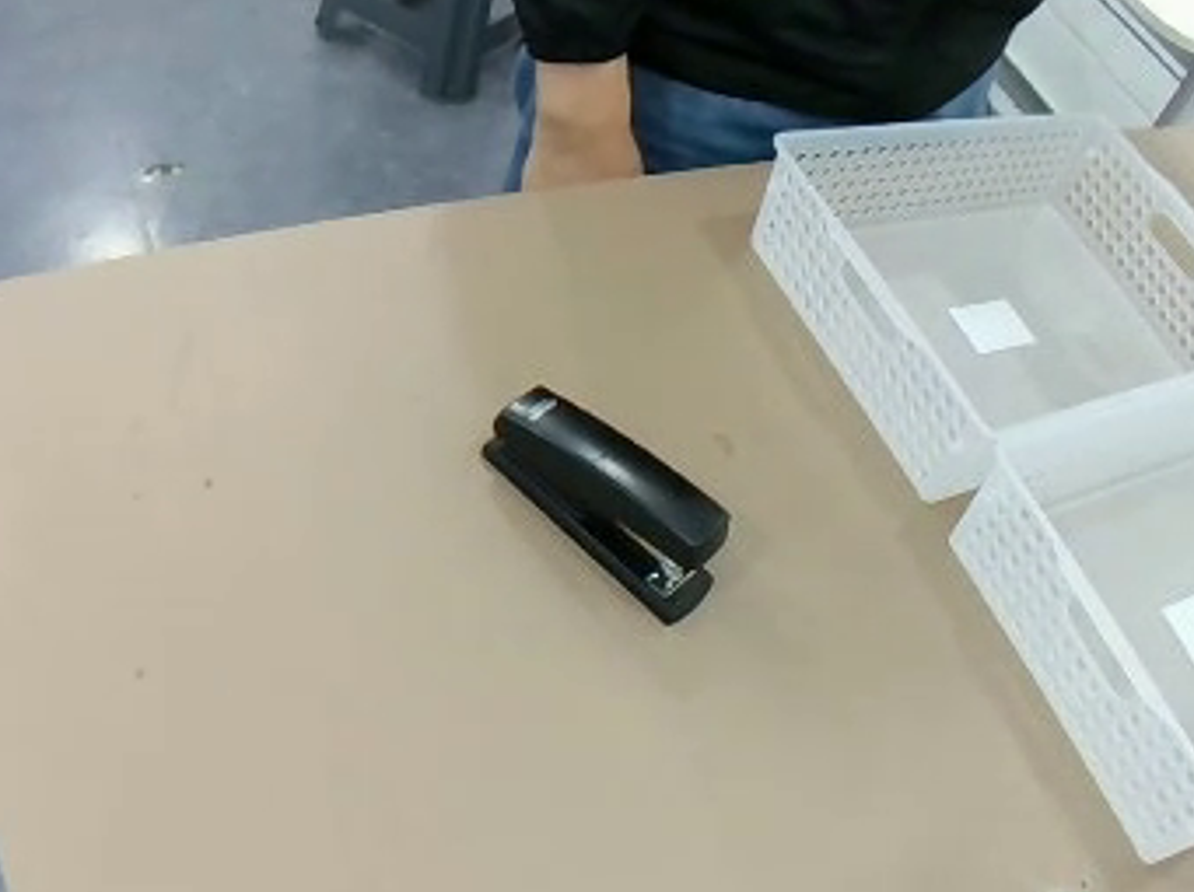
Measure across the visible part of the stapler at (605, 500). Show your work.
Real size ≈ 5.3 cm
Edges: (572, 537), (650, 452)
Apparent size = √((650 − 572)² + (537 − 452)²) = 115 px
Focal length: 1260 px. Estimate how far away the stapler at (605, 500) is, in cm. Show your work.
Depth = focal length × real size / apparent size = 1260 × 5.3 / 115 = 58.1 cm
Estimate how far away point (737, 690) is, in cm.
55.2
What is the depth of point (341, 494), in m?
0.545
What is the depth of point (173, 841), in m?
0.449
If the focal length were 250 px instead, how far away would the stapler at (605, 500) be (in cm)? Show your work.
Depth = focal length × real size / apparent size = 250 × 5.3 / 115 = 11.5 cm
